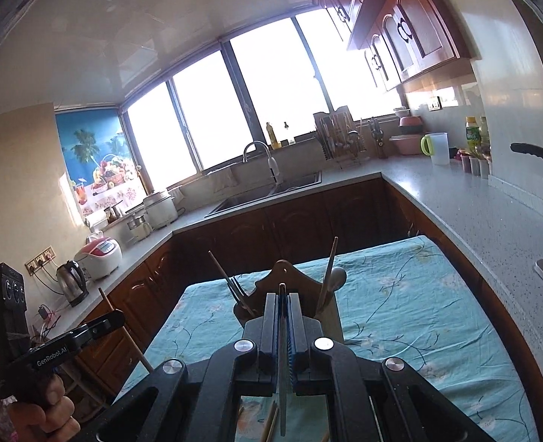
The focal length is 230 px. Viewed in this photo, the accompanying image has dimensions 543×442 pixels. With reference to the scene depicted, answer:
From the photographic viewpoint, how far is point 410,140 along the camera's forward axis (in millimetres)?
1254

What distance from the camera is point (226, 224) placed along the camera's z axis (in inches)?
57.02

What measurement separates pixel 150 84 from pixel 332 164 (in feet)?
6.58

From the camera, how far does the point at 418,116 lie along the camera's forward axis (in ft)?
4.61

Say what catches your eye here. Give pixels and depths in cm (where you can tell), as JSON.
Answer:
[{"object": "thin metal chopstick", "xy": [283, 395]}, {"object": "rice cooker", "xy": [100, 258], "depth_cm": 104.4}, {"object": "wooden utensil holder", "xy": [286, 275], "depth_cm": 33.3}, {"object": "round-headed spoon", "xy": [337, 276], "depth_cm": 29.2}]

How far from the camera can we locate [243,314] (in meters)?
0.34

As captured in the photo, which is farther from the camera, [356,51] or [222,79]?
[222,79]

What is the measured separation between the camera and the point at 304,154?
1687 millimetres

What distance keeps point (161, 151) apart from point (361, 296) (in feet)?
7.66

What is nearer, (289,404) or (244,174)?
(289,404)

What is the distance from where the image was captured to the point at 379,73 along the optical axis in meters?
1.21

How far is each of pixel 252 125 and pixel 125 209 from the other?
1398 millimetres

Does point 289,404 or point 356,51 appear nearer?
point 289,404

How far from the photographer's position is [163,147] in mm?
2129

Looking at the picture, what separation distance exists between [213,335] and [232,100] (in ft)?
6.36

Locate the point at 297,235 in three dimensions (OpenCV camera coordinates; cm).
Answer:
(15.4, 8.4, 138.0)

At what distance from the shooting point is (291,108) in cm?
178.2

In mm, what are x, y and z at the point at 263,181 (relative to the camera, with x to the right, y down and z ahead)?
(-62, -315, 1845)
